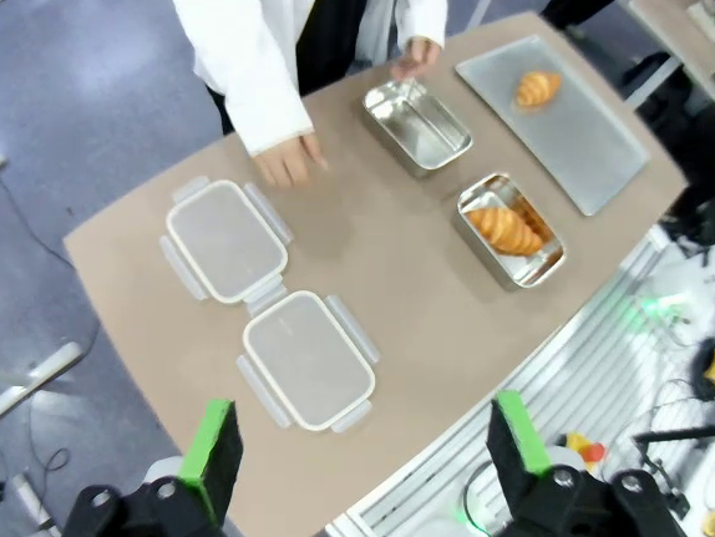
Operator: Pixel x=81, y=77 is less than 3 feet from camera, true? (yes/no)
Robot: no
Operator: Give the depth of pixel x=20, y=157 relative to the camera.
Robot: The camera sees pixel x=20, y=157 at a depth of 5.2 feet.
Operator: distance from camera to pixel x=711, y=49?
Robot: From where the picture was taken, pixel x=711, y=49 is about 4.6 feet away.
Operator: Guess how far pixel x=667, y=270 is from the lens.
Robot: The estimated depth of pixel x=667, y=270 from the camera is 3.0 feet.
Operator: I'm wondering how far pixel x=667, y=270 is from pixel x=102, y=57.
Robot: distance from pixel x=102, y=57 to pixel x=667, y=270 is roughly 7.9 feet
